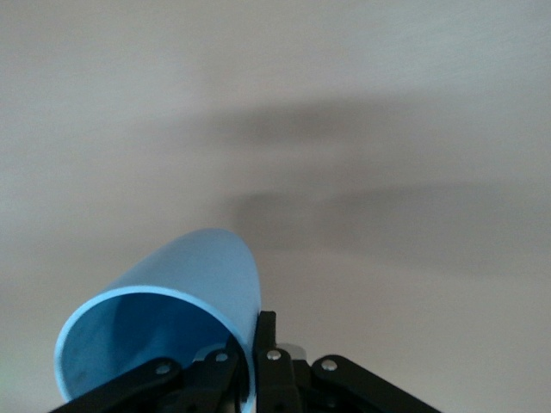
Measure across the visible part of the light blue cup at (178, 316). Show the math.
True size ~ 7.0 cm
Edges: (77, 310), (256, 321)
Size in the image = sqrt((256 - 77)**2 + (321 - 310)**2) = 179 px
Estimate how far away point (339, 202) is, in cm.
28.9
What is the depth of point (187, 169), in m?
0.324
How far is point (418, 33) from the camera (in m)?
0.230
